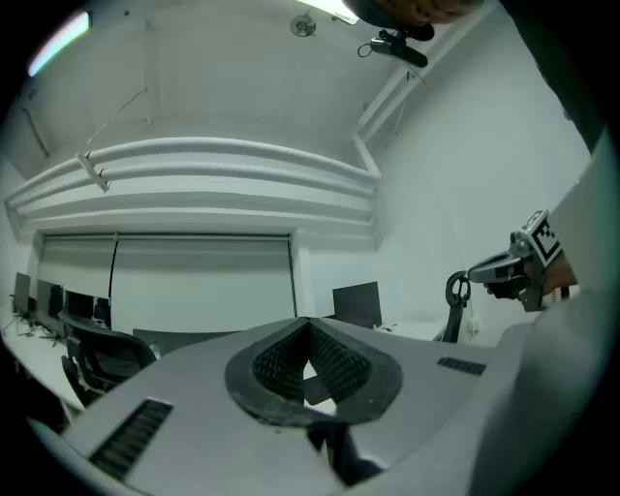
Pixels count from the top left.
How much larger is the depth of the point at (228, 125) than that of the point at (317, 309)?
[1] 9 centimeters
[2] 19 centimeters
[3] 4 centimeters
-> [2] 19 centimeters
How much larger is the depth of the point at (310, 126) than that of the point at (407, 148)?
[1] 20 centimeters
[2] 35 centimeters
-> [2] 35 centimeters
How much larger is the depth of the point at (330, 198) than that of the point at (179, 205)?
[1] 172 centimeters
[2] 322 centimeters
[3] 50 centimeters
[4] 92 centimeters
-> [3] 50 centimeters
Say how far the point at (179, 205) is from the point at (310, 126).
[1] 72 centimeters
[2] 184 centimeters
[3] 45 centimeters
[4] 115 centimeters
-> [2] 184 centimeters
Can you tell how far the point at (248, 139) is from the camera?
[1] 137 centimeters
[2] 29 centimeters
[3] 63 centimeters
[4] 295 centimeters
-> [1] 137 centimeters
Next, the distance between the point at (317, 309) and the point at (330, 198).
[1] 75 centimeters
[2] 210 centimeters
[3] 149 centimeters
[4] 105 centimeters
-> [4] 105 centimeters
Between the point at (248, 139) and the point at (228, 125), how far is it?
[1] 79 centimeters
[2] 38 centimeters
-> [2] 38 centimeters
